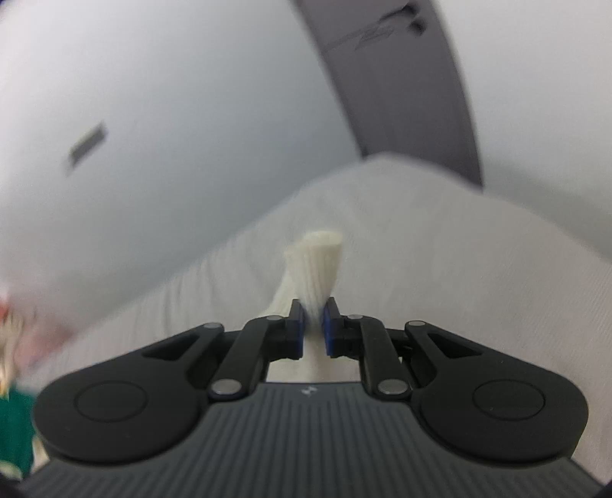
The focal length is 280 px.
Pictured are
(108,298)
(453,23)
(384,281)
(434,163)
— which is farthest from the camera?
(108,298)

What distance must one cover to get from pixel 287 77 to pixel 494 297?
4.164ft

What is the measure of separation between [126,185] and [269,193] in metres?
0.730

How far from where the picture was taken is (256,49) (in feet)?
3.517

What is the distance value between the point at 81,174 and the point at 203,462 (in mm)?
1574

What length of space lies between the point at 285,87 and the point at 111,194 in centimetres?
100.2

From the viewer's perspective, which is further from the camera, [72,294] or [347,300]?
[72,294]

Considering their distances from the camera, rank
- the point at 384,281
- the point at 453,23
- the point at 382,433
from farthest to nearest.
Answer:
the point at 453,23 → the point at 384,281 → the point at 382,433

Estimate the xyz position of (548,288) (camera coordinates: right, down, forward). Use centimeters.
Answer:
(26.5, 5.2, 23.4)

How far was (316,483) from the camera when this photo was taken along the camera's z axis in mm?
33

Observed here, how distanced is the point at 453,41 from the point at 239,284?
2.601ft

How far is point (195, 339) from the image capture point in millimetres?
82

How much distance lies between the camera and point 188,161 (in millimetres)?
1208

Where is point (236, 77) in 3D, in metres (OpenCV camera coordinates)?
(-0.351, -0.752, 1.110)

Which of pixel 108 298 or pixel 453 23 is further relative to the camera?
pixel 108 298

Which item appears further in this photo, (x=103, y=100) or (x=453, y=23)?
(x=103, y=100)

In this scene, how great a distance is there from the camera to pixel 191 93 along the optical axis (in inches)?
42.75

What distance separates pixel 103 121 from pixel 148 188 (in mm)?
437

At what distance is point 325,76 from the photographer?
1.207m

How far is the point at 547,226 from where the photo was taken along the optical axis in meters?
0.295

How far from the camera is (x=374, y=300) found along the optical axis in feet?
1.096

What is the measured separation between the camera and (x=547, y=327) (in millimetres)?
203

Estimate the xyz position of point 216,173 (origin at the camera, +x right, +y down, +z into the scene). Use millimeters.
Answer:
(-460, -328, 1272)
